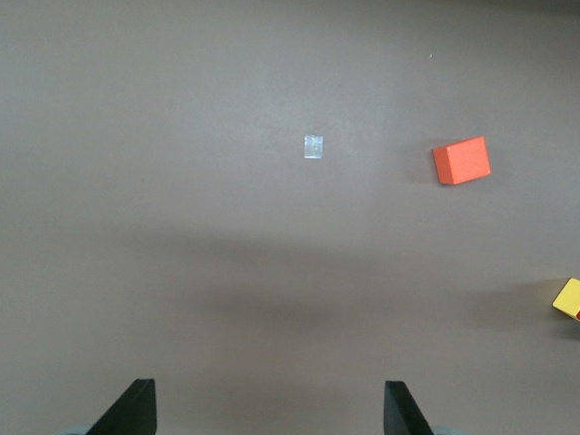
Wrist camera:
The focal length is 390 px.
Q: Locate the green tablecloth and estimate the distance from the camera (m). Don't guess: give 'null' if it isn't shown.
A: null
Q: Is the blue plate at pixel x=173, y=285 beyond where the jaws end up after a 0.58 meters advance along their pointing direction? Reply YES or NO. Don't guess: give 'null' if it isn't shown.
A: null
